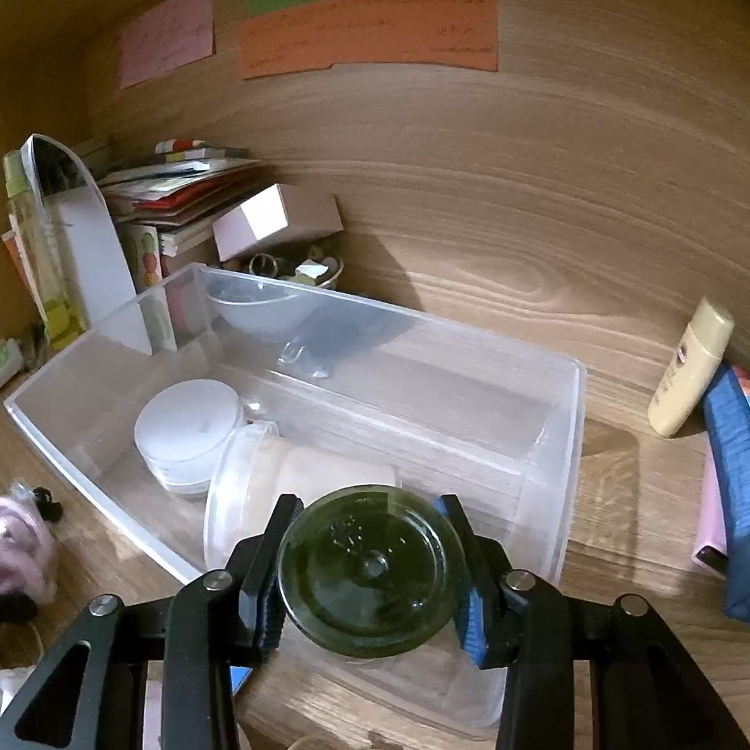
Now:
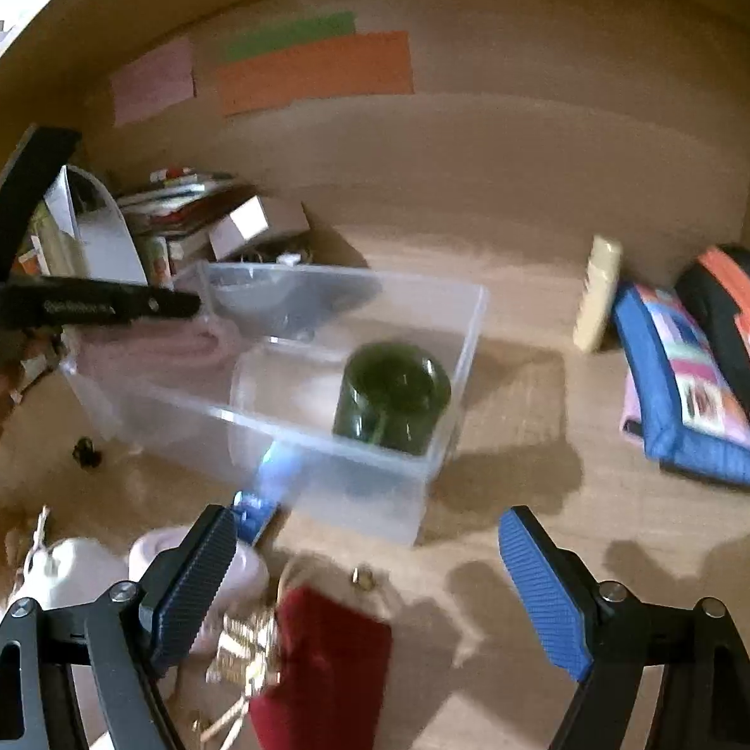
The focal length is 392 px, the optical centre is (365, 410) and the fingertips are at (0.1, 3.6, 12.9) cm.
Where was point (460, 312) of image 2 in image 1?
[538, 386]
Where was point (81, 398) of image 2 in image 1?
[36, 442]
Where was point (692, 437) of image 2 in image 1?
out of view
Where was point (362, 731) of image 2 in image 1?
out of view
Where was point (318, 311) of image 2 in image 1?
[343, 340]
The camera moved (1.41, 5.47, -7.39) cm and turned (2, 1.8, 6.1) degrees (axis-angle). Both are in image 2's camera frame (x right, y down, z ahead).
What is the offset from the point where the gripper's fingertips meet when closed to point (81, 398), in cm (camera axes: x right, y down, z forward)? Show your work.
Match in image 1: (36, 442)
Lens distortion: too large to triangulate
Depth: about 23.1 cm
Right of the camera: about -20.7 cm
Down from the camera: about -0.9 cm
Offset = (right, down, depth) - fingertips = (-20.7, -0.9, 23.1) - (0.1, 3.6, 12.9) = (-20.8, -4.5, 10.2) cm
Would the fingertips close on that exact spot? no
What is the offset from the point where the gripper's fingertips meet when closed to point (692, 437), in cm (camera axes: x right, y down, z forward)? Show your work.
Match in image 1: out of view, so can't triangulate
Depth: about 16.1 cm
Right of the camera: about 18.2 cm
Down from the camera: about 1.5 cm
Offset = (right, down, depth) - fingertips = (18.2, 1.5, 16.1) - (0.1, 3.6, 12.9) = (18.1, -2.1, 3.2) cm
Would the fingertips close on that exact spot? no
